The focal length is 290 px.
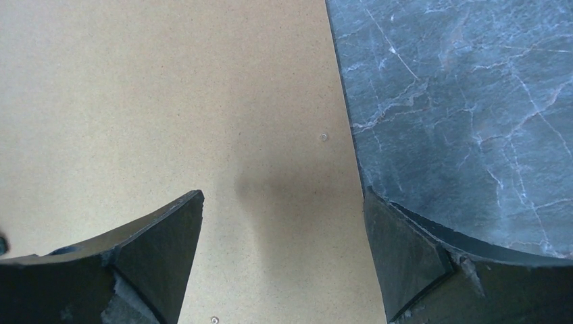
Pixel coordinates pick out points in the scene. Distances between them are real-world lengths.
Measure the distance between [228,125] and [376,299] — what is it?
0.131 m

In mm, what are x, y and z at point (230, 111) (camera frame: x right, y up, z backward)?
(-35, 33, -185)

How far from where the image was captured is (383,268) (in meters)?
0.117

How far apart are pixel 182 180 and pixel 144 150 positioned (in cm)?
3.8

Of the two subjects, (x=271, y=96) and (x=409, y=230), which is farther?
(x=271, y=96)

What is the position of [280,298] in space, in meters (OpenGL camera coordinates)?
(-0.003, -0.080, -0.172)

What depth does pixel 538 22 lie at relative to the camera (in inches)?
4.92

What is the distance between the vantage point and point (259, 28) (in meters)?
0.177

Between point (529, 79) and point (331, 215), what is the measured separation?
0.109m

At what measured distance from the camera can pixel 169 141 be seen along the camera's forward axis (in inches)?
7.92

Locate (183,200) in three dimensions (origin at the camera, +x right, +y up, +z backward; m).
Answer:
(-0.043, -0.016, -0.124)

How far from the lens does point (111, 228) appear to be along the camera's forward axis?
21.4 centimetres

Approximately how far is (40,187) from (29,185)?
0.043 feet

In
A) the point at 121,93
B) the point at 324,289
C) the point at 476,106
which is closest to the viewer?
the point at 476,106

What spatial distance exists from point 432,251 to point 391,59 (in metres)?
0.105

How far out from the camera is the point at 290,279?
16.9cm

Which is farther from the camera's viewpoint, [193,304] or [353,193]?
[193,304]

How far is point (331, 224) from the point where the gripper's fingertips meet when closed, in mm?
34

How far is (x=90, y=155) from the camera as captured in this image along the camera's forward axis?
0.732 feet

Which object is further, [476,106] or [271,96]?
[271,96]

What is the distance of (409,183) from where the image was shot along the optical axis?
145 mm

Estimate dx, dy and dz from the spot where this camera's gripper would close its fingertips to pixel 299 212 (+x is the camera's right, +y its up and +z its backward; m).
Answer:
(0.010, -0.011, -0.018)

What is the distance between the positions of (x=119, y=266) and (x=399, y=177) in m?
0.125

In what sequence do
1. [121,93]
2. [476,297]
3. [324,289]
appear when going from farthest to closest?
[121,93] → [324,289] → [476,297]

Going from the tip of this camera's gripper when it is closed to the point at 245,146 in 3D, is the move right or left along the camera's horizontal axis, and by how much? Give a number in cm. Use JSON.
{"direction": "left", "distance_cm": 2.3}

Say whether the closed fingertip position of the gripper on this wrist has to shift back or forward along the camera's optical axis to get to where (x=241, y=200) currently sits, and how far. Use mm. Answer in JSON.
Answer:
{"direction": "forward", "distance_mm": 32}

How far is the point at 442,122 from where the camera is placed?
0.139 m
